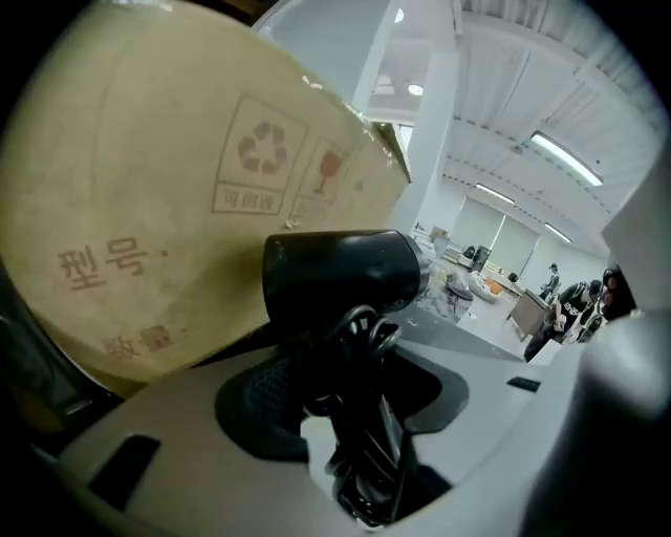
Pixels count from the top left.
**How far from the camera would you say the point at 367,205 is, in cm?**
It's about 25.3 cm away.

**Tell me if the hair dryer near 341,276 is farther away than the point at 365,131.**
No

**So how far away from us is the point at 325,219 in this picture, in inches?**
Approximately 7.4 in.

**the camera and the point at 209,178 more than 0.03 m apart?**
Yes

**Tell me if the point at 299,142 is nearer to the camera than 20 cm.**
Yes

